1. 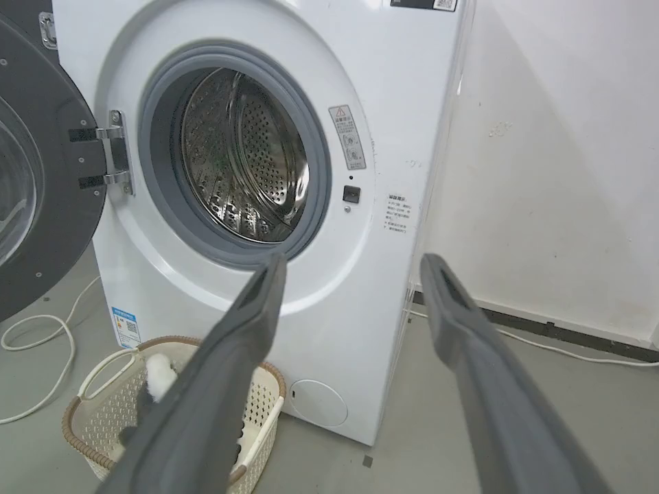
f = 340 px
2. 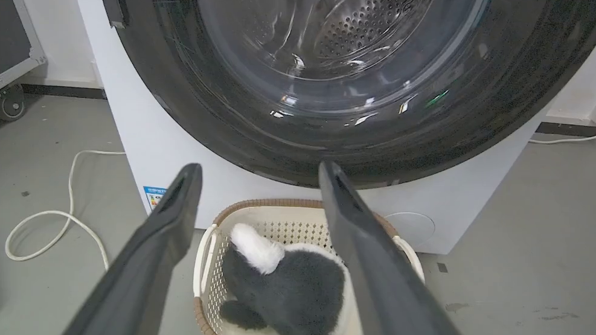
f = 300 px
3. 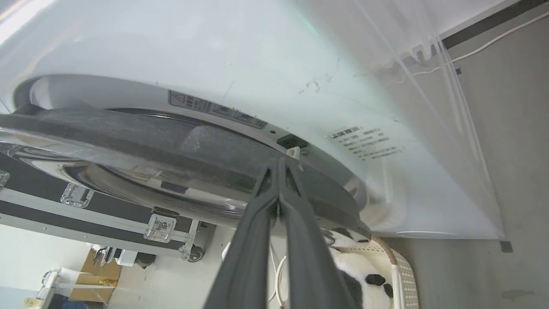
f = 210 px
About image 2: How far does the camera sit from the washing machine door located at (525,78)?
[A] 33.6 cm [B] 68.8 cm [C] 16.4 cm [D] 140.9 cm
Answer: A
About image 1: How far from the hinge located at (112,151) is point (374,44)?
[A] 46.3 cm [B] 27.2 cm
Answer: A
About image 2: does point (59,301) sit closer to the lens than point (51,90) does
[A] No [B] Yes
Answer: B
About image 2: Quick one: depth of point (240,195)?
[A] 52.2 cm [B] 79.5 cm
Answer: A
